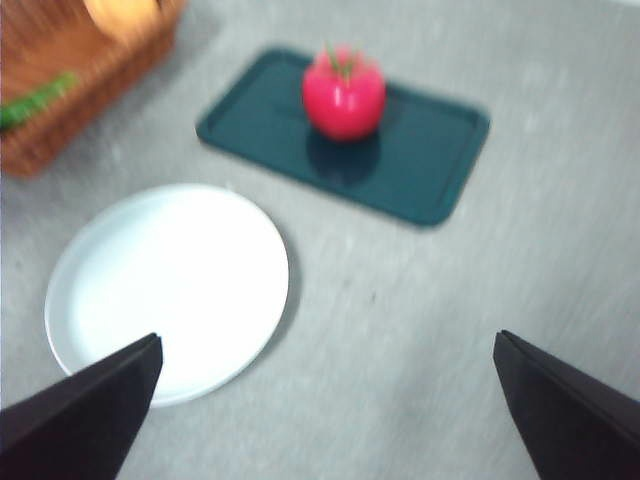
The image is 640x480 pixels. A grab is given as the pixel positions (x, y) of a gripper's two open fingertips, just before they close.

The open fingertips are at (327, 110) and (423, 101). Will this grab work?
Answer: No

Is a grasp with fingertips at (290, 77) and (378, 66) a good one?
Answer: No

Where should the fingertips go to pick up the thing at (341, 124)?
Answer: [[295, 101], [391, 102]]

